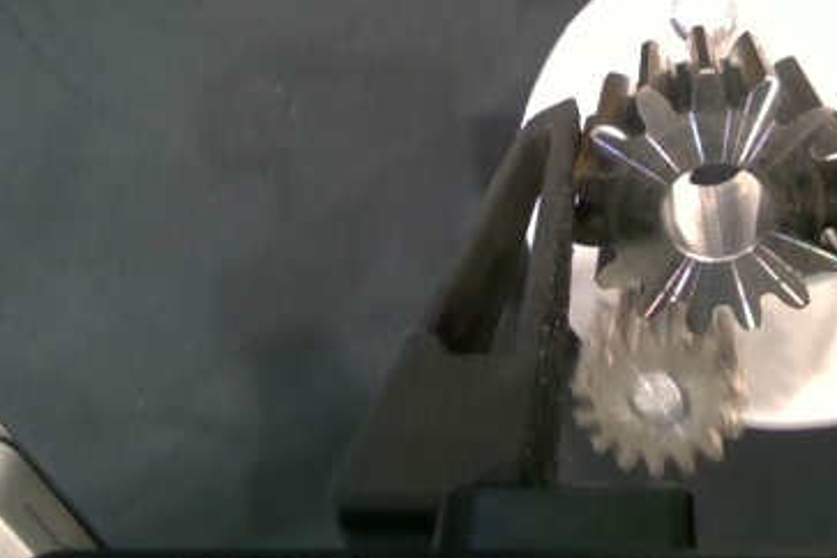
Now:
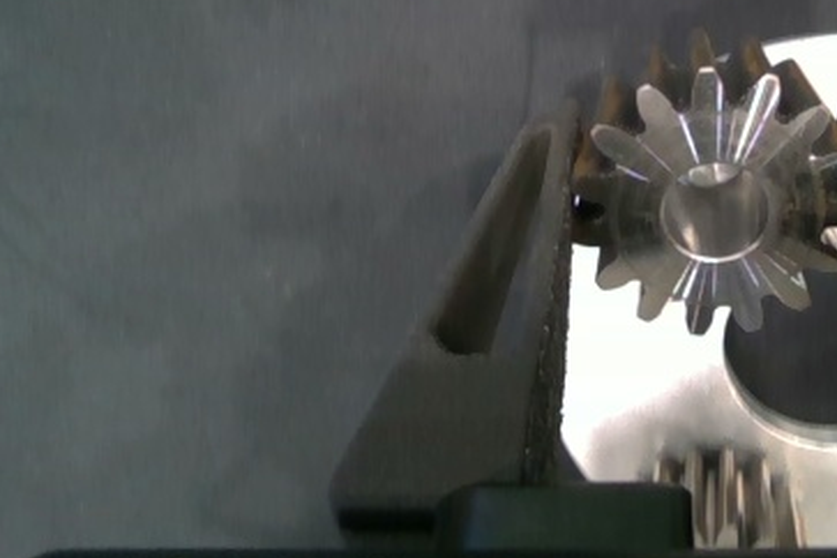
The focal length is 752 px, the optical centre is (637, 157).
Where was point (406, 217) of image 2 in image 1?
[413, 50]
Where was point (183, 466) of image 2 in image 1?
[175, 272]
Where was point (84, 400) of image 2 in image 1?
[86, 200]
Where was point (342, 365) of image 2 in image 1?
[337, 185]
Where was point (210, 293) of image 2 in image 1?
[220, 107]
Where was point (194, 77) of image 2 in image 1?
out of view
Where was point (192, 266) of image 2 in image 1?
[205, 79]
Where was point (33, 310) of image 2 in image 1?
[46, 108]
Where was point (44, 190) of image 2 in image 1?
out of view
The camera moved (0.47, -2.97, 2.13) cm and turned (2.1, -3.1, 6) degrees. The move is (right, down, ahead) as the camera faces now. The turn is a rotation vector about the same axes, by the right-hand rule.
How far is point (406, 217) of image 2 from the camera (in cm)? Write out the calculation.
Same point in image 1: (413, 50)
Lens distortion: small
Corrected for the turn = (413, 50) rotated by (-2.1, 3.1, -6) degrees = (449, 101)
Shift in y = 101 − 217 = -116 px
Pixels from centre = 101 − 157 = -56 px
Depth = (focal length × move down − pixels from centre × move ahead) ÷ shift = (752 × (-2.97) − (-56) × 2.13) ÷ (-116) = (-2233.44 − (-119.28)) ÷ (-116) = -2114.16 ÷ (-116) = 18.2 cm
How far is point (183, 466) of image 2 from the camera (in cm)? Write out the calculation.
Same point in image 1: (175, 272)
Lens distortion: small
Corrected for the turn = (175, 272) rotated by (-2.1, 3.1, -6) degrees = (242, 341)
Shift in y = 341 − 466 = -125 px
Pixels from centre = 341 − 157 = 184 px
Depth = (focal length × move down − pixels from centre × move ahead) ÷ shift = (752 × (-2.97) − 184 × 2.13) ÷ (-125) = (-2233.44 − 391.92) ÷ (-125) = -2625.36 ÷ (-125) = 21.0 cm
